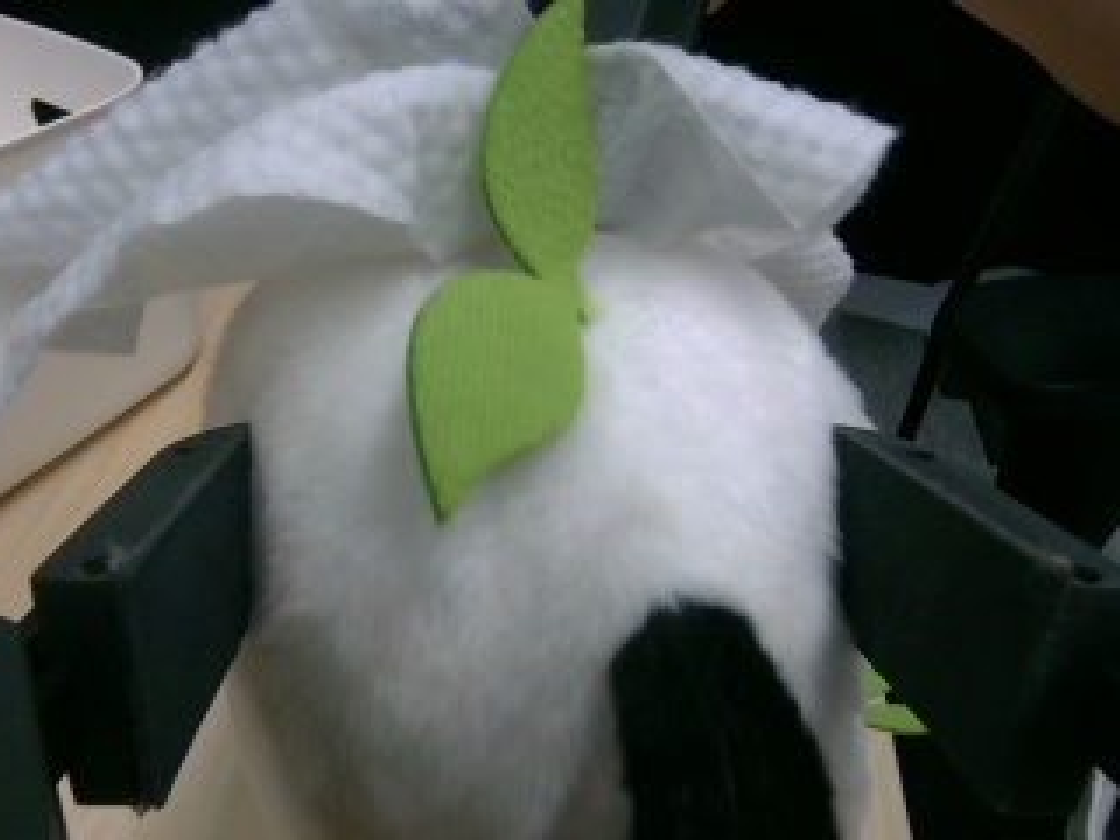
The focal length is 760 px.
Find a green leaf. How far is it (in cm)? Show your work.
Position in the image: (495, 365)
Endpoints: (410, 401), (584, 384)
Span in the image = √((584 − 410)² + (401 − 384)²) = 175 px
True span ≈ 1.8 cm
Depth = focal length × true span ÷ span in the image = 760 × 1.8 ÷ 175 = 7.8 cm
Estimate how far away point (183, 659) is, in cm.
7.5
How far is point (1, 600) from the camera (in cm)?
30.2
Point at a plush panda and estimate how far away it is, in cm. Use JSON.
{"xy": [547, 659], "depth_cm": 7.2}
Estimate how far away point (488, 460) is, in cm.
7.6
